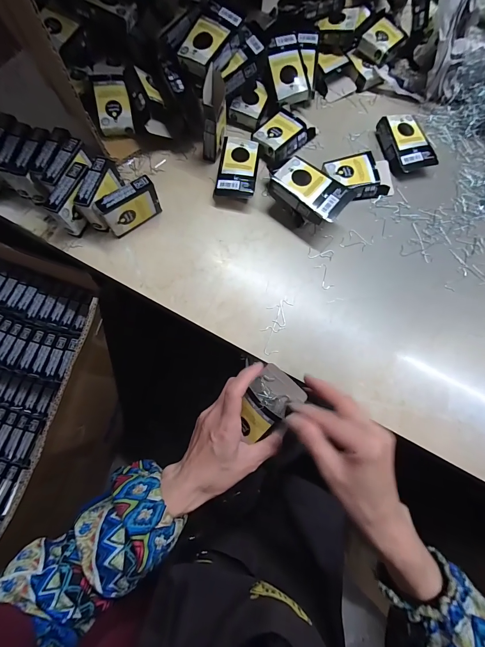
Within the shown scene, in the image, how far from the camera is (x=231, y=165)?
16.21 inches

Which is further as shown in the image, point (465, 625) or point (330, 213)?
point (330, 213)

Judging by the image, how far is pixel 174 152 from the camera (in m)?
0.440

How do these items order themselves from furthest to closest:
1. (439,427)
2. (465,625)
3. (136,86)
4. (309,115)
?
(309,115) > (136,86) > (439,427) > (465,625)

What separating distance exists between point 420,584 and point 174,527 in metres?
0.218

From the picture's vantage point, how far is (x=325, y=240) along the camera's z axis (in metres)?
0.409

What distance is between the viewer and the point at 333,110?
474 mm

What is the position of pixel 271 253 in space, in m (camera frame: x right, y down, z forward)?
(0.040, -0.095, 0.399)

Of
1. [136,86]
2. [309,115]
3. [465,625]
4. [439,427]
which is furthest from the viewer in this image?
[309,115]

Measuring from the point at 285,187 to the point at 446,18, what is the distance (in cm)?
31.6

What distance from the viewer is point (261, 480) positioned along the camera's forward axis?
538 mm

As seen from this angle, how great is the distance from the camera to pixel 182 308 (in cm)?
37.4

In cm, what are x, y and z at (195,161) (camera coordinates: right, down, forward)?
(-7.1, -24.2, 43.7)

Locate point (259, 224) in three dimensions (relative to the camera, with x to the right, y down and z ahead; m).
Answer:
(0.023, -0.140, 0.412)

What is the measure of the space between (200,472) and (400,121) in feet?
1.818

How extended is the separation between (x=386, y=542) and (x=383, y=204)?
0.409m

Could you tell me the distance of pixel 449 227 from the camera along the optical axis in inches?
16.58

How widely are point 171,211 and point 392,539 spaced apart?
0.438m

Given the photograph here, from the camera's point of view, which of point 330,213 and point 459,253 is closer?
point 330,213

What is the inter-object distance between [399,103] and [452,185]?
0.570 ft

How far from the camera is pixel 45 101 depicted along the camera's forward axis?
0.448m

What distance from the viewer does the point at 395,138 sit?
0.433m

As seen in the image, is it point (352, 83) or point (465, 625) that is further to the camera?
point (352, 83)
